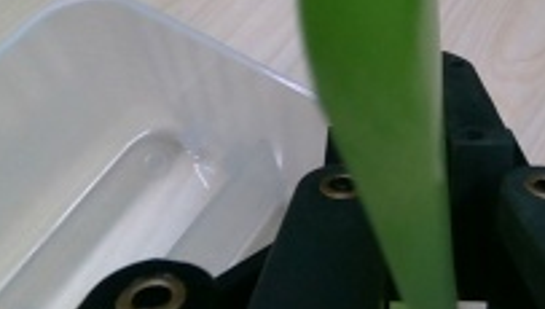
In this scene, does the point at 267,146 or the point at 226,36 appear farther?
the point at 226,36

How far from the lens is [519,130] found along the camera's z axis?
28.9 centimetres

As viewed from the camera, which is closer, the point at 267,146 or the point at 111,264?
the point at 267,146

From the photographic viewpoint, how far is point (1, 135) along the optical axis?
0.804ft

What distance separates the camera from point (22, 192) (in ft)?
0.89

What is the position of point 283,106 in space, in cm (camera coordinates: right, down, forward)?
(0.5, -1.8, 22.0)

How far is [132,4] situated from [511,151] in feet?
0.60

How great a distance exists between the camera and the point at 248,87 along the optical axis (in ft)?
0.74

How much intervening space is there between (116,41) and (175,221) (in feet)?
0.29

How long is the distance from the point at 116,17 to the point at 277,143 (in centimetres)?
8.1

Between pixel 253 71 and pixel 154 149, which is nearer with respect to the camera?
pixel 253 71

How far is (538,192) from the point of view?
7.2 centimetres

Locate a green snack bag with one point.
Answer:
(387, 98)

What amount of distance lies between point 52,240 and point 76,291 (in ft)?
0.09

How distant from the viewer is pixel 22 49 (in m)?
0.23

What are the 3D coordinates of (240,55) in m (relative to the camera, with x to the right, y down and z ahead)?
(-0.011, -0.036, 0.214)

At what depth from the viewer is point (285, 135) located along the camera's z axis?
0.775 ft

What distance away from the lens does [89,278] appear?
0.28m
